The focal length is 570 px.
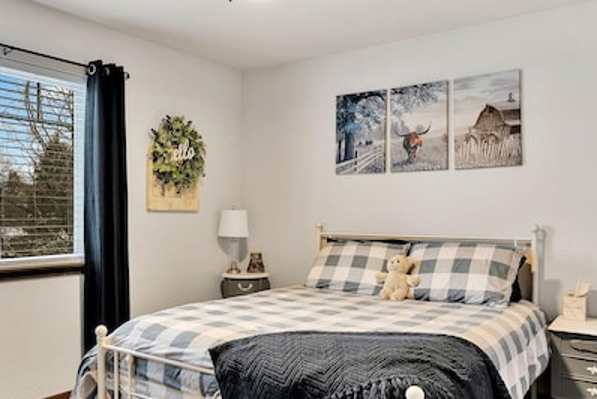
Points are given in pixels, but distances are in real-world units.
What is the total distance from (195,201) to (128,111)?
91 cm

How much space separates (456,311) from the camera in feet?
10.3

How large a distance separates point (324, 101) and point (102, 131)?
69.5 inches

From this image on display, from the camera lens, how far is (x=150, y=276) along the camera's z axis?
13.1 feet

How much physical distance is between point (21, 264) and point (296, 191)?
2183mm

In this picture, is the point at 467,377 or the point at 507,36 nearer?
the point at 467,377

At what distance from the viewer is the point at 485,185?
385 centimetres

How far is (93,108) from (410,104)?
2163 mm

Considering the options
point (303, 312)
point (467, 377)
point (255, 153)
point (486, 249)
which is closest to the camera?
point (467, 377)

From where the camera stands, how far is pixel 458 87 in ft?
12.9

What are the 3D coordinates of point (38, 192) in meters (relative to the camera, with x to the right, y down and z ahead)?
(-1.57, -0.04, 3.32)

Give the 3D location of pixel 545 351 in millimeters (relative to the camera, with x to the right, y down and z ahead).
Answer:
(1313, 816, 3190)

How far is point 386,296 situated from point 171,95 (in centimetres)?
212

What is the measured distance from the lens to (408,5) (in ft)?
11.3

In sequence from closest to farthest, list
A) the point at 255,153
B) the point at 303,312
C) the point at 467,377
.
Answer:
the point at 467,377 < the point at 303,312 < the point at 255,153

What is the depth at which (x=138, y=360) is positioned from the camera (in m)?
2.52

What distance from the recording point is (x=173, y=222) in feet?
13.8

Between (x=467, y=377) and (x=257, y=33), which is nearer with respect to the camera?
(x=467, y=377)

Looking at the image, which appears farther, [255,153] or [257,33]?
[255,153]

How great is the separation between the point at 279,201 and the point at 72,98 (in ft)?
6.07

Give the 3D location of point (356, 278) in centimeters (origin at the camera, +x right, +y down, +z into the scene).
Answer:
(37, 52, 382)

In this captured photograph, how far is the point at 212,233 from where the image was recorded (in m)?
4.58

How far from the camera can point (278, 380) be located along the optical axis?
200cm
